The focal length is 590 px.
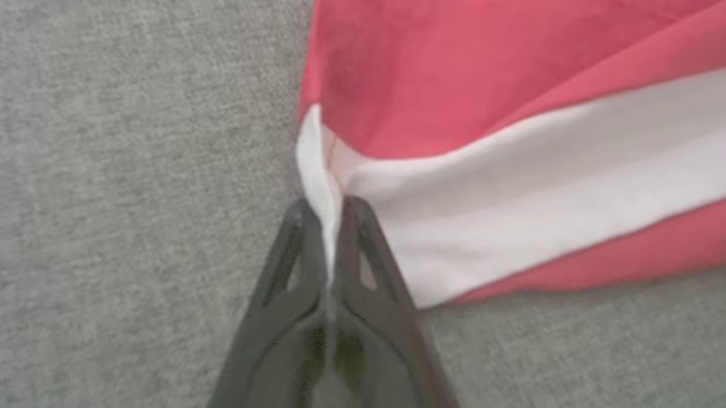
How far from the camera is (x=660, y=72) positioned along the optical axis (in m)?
0.123

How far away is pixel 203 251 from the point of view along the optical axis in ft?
0.331

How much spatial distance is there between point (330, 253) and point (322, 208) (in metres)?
0.010

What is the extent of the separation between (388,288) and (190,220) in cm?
3.8

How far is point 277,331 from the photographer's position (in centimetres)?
7.7

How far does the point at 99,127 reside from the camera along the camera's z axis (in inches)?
4.06

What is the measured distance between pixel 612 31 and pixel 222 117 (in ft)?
0.283

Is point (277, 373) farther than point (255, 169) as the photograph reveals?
No

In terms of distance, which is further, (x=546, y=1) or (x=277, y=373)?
(x=546, y=1)

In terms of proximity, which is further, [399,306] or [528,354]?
[528,354]

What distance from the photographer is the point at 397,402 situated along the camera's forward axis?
2.72 inches

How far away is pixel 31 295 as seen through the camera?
0.301 feet

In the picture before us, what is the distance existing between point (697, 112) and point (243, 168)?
0.097 meters

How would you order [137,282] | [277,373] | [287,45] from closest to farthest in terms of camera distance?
[277,373]
[137,282]
[287,45]

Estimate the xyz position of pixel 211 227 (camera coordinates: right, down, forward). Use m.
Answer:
(-0.027, 0.004, 0.102)

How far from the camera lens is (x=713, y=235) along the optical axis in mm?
120

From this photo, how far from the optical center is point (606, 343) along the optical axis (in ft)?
0.378

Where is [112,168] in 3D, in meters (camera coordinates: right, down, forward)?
(-0.045, -0.006, 0.101)

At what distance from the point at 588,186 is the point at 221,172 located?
0.238 feet

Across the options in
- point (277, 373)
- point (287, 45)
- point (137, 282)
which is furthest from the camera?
point (287, 45)

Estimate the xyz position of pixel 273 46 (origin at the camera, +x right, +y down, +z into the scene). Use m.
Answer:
(-0.018, -0.032, 0.117)

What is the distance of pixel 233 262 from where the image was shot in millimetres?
101

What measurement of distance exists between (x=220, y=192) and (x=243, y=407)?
0.154ft
